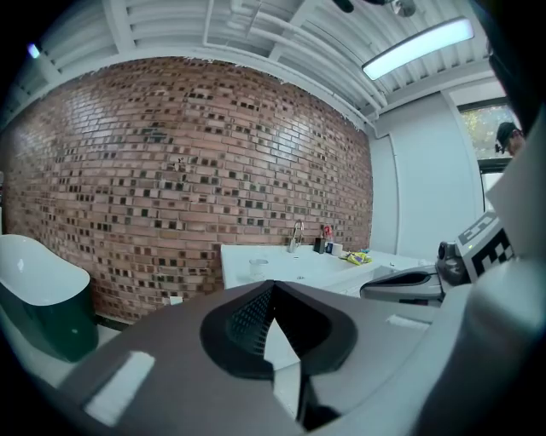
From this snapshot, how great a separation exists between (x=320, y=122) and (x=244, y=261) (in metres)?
1.511

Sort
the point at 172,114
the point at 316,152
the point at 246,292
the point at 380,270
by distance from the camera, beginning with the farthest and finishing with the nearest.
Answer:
the point at 316,152, the point at 380,270, the point at 172,114, the point at 246,292

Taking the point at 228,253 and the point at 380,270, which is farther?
the point at 380,270

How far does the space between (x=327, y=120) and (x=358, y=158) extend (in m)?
0.657

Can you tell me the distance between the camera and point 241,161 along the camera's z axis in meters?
0.838

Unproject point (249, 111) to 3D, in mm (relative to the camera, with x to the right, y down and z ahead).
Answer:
(-185, -852, 843)

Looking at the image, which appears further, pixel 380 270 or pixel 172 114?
pixel 380 270

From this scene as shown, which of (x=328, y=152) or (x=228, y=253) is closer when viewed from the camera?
(x=228, y=253)

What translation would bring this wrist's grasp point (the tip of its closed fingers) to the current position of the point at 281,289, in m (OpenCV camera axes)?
(-0.001, 0.004, -0.015)

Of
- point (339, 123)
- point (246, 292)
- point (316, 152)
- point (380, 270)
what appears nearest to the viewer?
point (246, 292)

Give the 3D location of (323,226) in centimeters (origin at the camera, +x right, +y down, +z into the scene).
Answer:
(47.7, 8.0, 115.6)

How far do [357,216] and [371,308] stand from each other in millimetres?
1672

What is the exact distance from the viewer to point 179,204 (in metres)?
0.690

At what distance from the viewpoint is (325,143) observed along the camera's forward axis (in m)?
1.166

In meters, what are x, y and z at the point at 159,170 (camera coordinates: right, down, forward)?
(-0.712, -0.295, 0.624)

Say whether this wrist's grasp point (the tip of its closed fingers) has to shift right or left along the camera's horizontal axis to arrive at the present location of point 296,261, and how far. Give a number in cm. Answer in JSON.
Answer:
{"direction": "right", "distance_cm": 14.8}

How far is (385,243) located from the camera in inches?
53.83

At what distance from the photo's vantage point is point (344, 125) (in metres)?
1.333

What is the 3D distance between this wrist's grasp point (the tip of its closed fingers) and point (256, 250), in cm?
77.1

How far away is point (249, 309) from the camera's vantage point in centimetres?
6.7

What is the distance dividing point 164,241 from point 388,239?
90.09 inches

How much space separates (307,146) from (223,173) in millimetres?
790

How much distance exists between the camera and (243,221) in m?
0.858

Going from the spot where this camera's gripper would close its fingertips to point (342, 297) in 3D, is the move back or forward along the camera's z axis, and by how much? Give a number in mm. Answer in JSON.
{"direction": "back", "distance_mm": 42}

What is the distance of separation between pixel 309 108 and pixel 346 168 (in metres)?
0.778

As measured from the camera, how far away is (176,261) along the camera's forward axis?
26.88 inches

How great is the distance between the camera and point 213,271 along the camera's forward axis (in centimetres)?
78.1
